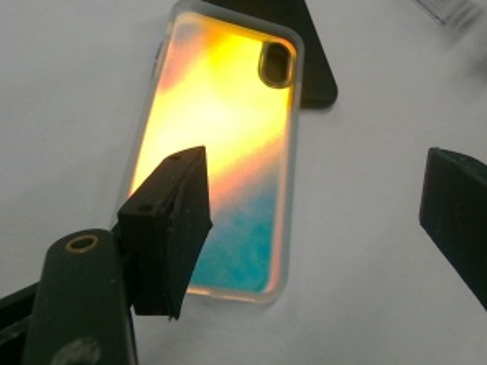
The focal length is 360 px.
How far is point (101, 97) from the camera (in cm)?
17.0
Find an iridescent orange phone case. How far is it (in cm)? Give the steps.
Pixel: (227, 73)
Opposite edges: (142, 144), (291, 156)
Size in pixels = sqrt((291 - 142)^2 + (156 - 144)^2) = 149 px
Real size: about 7.6 cm
Depth = focal length * real size / size in pixels = 360 * 7.6 / 149 = 18.4 cm
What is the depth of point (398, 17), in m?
0.310
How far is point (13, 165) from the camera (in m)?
0.143
